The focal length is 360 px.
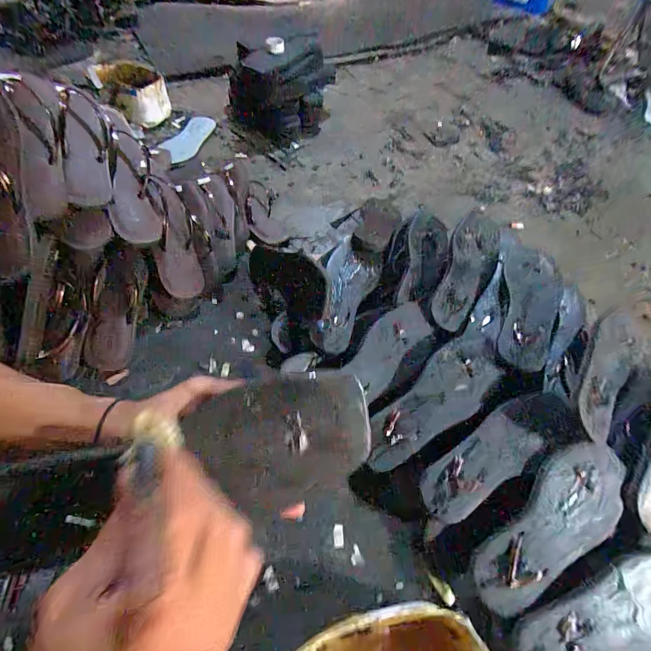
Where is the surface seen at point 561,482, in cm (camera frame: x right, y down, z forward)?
(27.5, 18.4, 42.4)

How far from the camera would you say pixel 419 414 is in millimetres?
478

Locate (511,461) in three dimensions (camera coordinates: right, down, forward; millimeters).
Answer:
(225, 165, 441)

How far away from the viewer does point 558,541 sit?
399 millimetres

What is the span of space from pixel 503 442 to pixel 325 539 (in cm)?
24.8

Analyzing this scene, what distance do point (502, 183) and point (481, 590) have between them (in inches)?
33.43

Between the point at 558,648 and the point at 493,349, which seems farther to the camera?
the point at 493,349

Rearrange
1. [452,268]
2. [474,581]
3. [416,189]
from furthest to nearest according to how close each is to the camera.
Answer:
[416,189], [452,268], [474,581]

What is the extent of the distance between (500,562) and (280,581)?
0.24m

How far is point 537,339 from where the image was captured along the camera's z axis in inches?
20.71

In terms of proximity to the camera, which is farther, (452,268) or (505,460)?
(452,268)

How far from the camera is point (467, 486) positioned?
0.43 meters

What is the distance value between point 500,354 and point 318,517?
33.2 centimetres

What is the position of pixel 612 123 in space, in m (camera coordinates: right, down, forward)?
(0.602, -0.425, 0.765)

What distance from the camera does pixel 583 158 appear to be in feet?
2.73

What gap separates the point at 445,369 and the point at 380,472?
16.6cm

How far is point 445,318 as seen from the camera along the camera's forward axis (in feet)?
1.90

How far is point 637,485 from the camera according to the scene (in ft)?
1.37

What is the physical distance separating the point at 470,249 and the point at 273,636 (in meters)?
0.59

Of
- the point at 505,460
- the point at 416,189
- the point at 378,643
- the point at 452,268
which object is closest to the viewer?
the point at 378,643

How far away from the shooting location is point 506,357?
0.52 meters

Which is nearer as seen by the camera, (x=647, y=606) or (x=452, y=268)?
(x=647, y=606)

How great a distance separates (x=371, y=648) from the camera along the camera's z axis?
34.2cm
